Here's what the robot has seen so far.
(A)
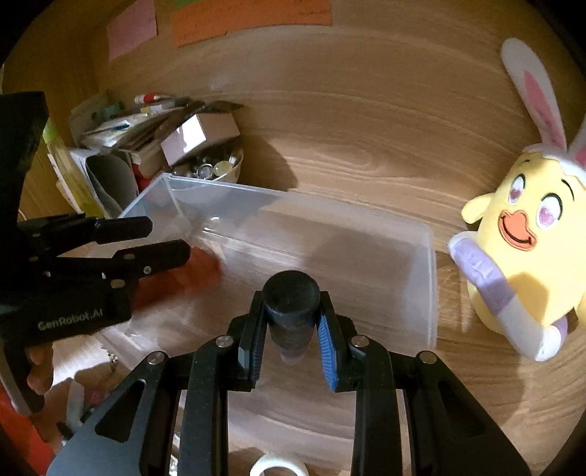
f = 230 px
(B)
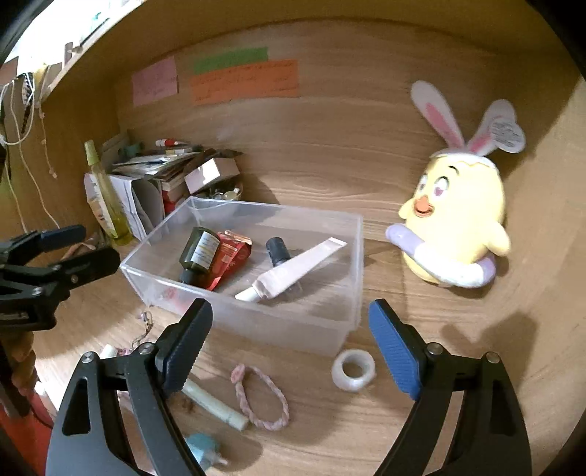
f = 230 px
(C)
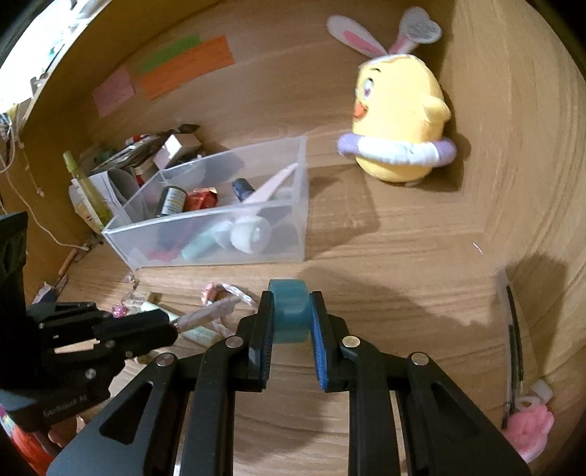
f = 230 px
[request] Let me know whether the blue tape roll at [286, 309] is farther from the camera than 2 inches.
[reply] Yes
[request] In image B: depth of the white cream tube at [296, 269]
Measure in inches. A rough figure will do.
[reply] 10 inches
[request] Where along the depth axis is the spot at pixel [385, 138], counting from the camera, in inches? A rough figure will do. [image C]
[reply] 8 inches
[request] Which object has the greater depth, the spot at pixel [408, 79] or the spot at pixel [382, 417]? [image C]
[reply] The spot at pixel [408, 79]
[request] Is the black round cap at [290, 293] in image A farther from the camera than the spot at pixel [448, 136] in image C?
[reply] No
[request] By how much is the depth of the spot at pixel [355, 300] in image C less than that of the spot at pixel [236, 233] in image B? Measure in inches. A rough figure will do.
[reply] 7 inches
